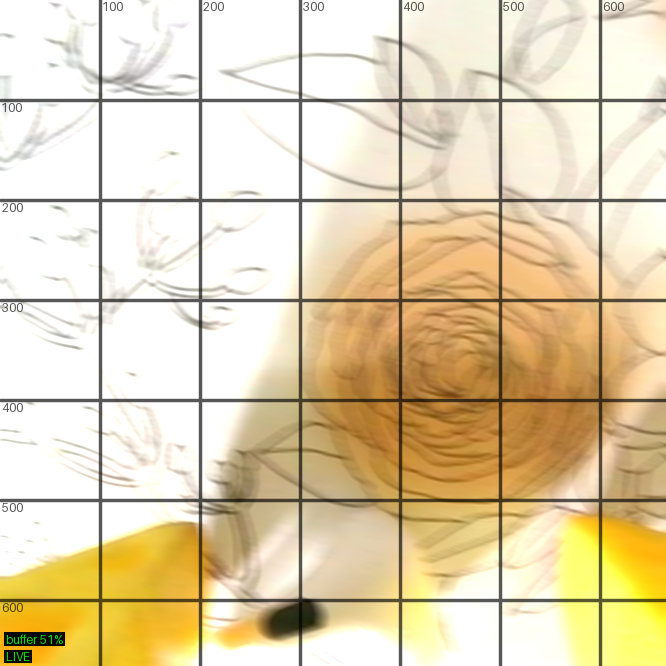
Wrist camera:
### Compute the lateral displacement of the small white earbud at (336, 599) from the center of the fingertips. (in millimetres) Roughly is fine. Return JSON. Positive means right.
{"right_mm": -6}

